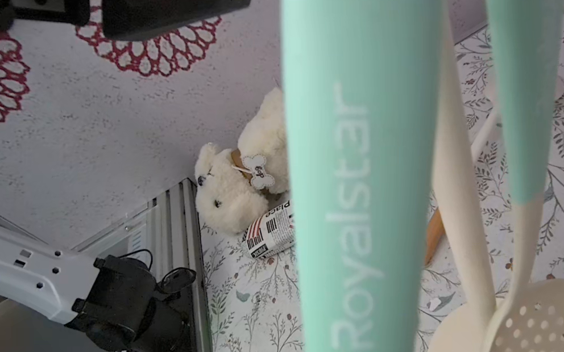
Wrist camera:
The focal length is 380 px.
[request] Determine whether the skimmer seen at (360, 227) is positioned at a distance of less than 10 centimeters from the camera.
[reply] Yes
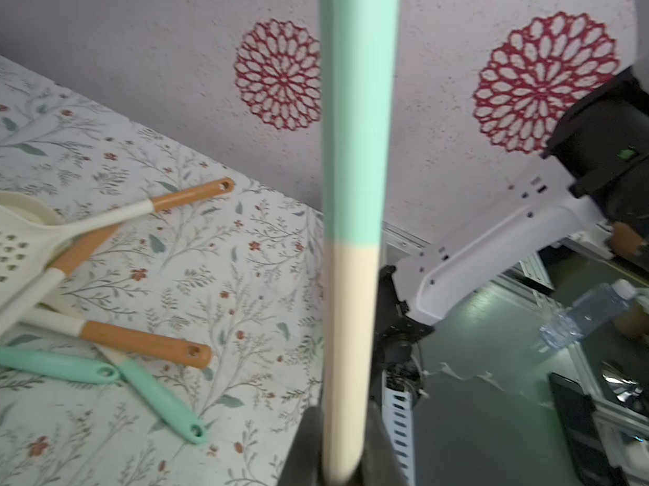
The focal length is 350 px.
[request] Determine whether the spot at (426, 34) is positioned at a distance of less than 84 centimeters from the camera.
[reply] Yes
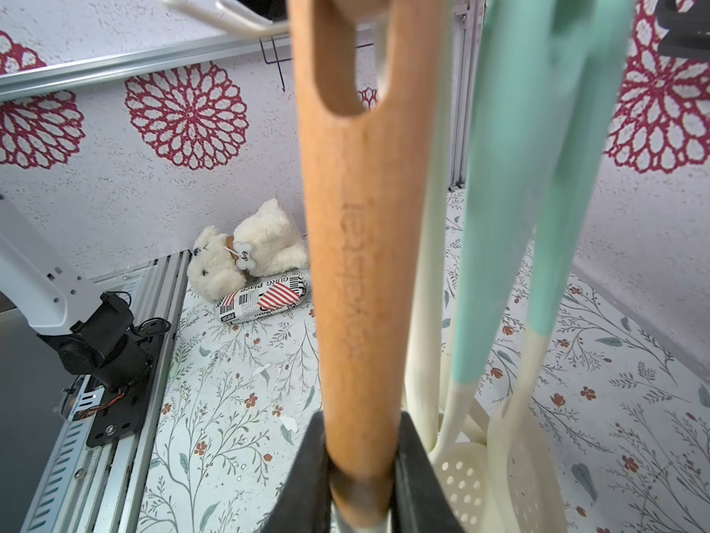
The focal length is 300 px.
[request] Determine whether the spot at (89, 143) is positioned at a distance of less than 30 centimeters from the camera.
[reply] No
